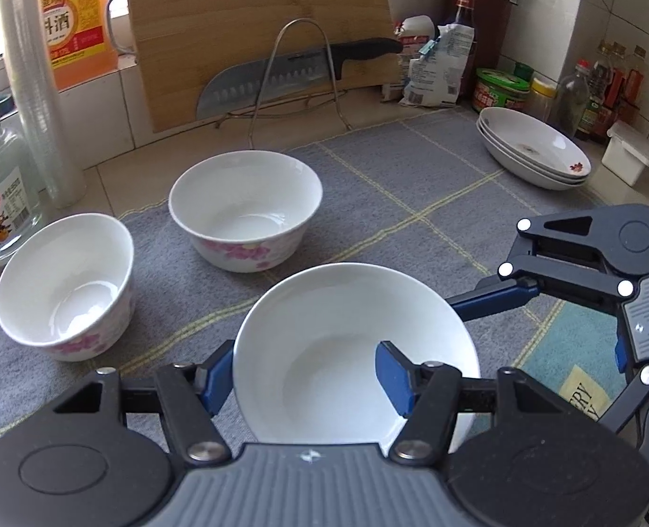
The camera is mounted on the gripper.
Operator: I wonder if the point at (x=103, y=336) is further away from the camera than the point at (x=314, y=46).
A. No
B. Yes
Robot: A
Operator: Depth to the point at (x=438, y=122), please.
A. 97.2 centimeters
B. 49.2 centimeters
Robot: B
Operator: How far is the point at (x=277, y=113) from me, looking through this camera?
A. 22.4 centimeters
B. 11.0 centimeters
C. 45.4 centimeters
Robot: C
